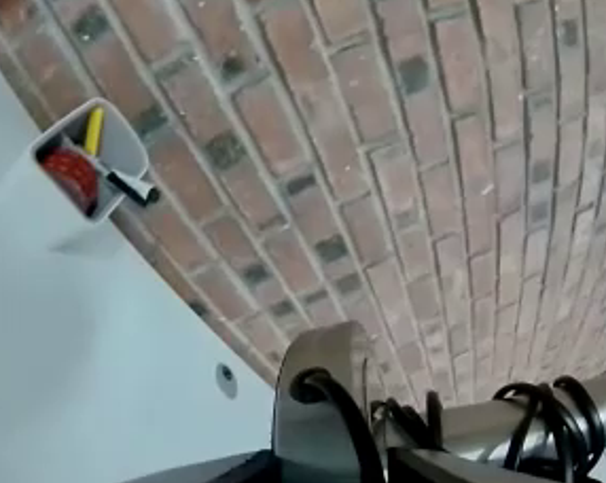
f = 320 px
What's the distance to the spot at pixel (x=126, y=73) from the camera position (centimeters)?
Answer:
The range from the camera to the spot at pixel (x=126, y=73) is 31 centimeters.
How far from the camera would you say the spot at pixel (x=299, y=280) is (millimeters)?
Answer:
In this image, the depth of the spot at pixel (x=299, y=280) is roughly 491 millimeters.
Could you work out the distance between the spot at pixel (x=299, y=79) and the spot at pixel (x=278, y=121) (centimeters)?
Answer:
The actual distance between the spot at pixel (x=299, y=79) and the spot at pixel (x=278, y=121) is close to 5 centimeters.
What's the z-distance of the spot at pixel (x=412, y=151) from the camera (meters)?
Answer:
Looking through the camera, the spot at pixel (x=412, y=151) is about 0.40 meters away.
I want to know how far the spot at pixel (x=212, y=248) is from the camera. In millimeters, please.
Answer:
The spot at pixel (x=212, y=248) appears at a camera distance of 441 millimeters.
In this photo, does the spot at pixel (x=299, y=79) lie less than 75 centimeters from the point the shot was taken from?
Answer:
yes
